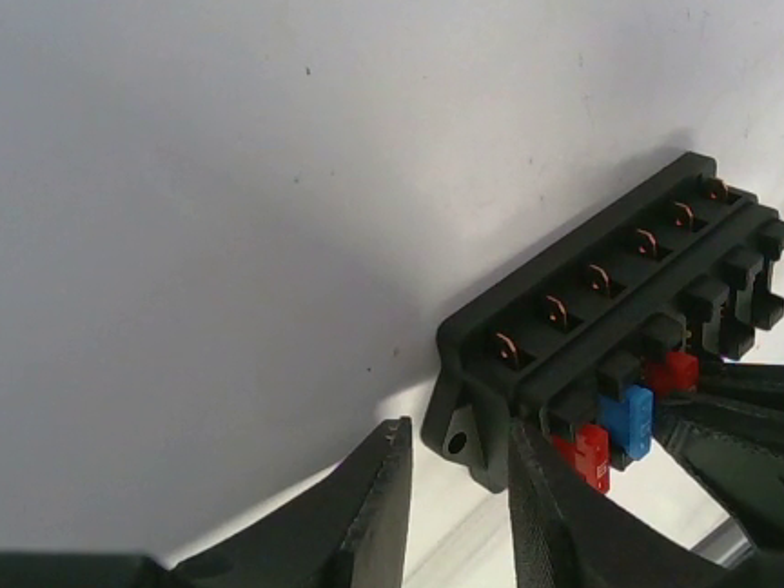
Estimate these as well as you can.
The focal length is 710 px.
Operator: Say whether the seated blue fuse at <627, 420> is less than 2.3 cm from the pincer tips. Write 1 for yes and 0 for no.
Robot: 0
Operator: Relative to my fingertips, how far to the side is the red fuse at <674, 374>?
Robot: Right: 5.0 cm.
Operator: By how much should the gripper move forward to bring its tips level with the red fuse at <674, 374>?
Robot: 0.5 cm.
